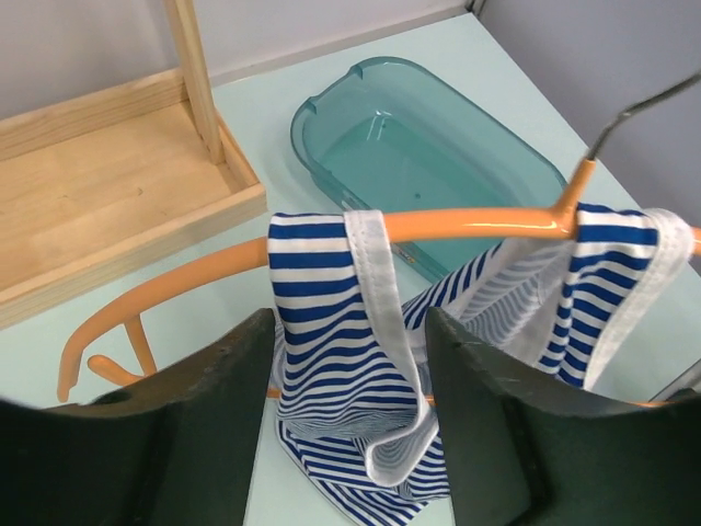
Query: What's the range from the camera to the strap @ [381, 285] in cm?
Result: 12.8 centimetres
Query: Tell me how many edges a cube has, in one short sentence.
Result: A cube has twelve edges.
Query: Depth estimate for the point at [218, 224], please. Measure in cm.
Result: 54.9 centimetres
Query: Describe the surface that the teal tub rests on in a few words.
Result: A pale, smooth, flat tabletop.
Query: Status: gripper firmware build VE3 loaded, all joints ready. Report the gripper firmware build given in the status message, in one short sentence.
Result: The gripper firmware build is VE3.
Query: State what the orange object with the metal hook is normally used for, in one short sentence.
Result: It is normally used for hanging up clothes.
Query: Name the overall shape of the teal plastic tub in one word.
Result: Rectangular
